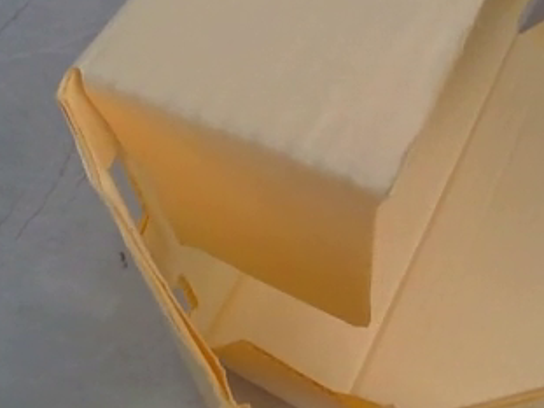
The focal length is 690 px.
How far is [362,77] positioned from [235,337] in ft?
0.34

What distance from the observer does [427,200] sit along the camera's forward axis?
18.8 cm

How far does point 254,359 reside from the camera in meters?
0.16

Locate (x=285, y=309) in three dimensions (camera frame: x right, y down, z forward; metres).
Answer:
(0.004, 0.025, 0.167)

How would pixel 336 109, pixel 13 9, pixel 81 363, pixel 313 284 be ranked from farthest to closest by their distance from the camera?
pixel 13 9 → pixel 81 363 → pixel 313 284 → pixel 336 109

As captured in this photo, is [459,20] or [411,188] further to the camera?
[411,188]

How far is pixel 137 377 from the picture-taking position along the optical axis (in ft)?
0.54

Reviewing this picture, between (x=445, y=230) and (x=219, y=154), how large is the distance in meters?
0.12

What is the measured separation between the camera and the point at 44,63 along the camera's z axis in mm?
180

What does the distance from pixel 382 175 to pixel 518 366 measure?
13.2 centimetres

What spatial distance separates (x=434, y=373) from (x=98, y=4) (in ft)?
0.43

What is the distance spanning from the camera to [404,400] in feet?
0.55

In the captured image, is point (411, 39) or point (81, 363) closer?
point (411, 39)

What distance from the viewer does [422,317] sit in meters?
0.18

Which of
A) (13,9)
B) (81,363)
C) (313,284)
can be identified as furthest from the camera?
(13,9)

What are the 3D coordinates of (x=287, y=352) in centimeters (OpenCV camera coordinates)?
(0.4, 3.6, 16.6)

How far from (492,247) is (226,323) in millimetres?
78

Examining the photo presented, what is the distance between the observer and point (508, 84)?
0.699 feet

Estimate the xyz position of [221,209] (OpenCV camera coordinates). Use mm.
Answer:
(-6, 1, 90)

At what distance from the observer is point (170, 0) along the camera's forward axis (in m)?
0.08

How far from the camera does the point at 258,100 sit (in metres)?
0.07
